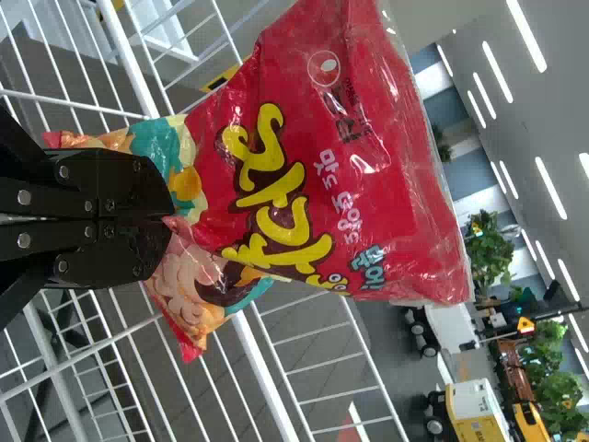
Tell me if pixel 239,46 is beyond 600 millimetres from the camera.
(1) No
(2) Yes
(2)
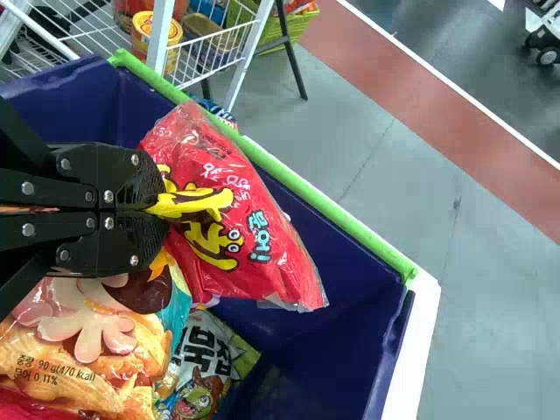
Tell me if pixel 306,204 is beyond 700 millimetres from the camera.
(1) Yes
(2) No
(2)
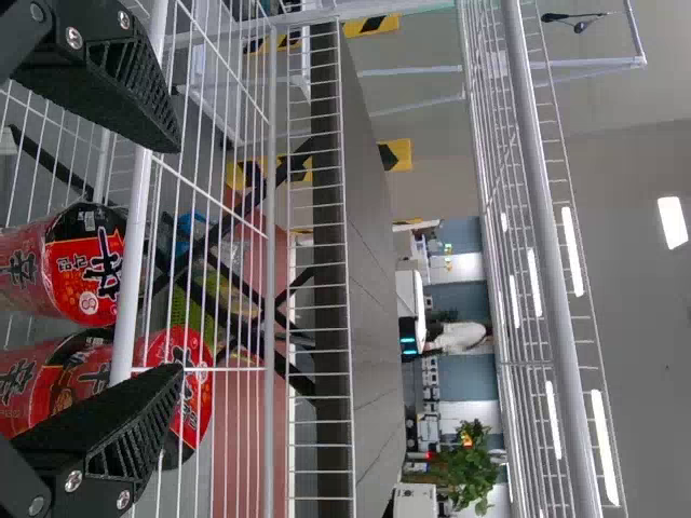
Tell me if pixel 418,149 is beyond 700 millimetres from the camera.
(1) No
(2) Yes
(2)
